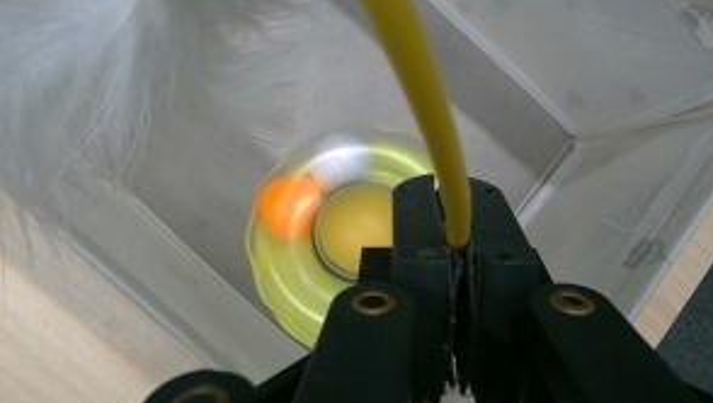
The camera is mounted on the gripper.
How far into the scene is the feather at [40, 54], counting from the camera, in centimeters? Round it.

39 centimeters

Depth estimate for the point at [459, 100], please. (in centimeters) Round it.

41 centimeters

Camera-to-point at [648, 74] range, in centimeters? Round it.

31 centimeters

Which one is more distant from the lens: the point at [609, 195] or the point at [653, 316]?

The point at [653, 316]

